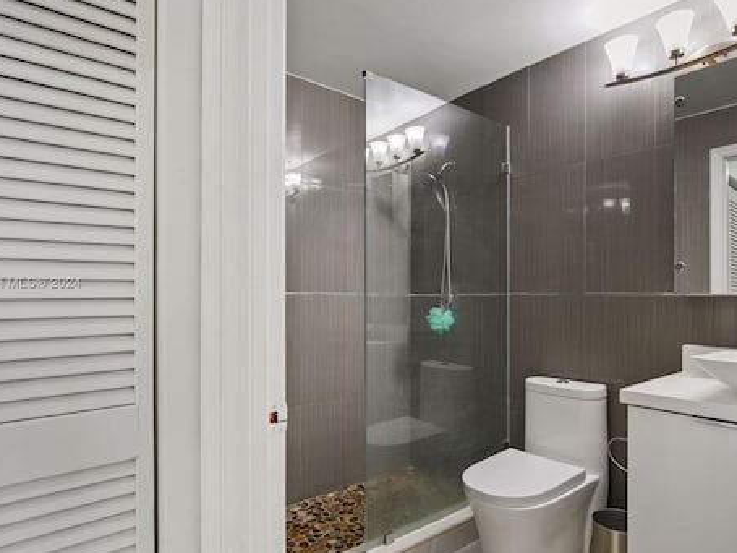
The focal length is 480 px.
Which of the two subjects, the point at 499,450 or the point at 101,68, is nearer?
the point at 101,68

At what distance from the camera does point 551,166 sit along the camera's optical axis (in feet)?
7.97

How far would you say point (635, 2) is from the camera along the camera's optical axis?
1986 mm

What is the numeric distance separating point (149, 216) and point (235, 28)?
349mm

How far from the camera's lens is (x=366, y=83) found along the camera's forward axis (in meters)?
1.96

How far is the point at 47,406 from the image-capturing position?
68cm

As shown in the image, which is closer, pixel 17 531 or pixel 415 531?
pixel 17 531

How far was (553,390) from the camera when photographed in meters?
2.22

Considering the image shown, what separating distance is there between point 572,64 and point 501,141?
506 millimetres

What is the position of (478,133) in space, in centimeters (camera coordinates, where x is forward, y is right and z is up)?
(249, 59, 75)

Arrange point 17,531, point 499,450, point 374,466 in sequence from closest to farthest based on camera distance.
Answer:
point 17,531 < point 374,466 < point 499,450

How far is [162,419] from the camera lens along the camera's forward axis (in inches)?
30.0

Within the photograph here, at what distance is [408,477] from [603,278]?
1293 millimetres

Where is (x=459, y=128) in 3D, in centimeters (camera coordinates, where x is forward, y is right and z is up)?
(238, 46, 74)

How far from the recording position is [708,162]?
6.03 feet

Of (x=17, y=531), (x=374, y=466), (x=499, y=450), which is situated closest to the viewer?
(x=17, y=531)

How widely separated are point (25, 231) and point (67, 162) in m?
0.11

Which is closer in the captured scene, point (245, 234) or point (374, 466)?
point (245, 234)

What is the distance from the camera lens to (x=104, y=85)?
0.73 meters

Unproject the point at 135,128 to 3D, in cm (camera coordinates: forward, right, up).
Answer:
(76, -36, 23)

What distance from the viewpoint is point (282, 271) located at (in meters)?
0.87

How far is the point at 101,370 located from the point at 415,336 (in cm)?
160

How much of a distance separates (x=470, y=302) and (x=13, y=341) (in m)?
2.05
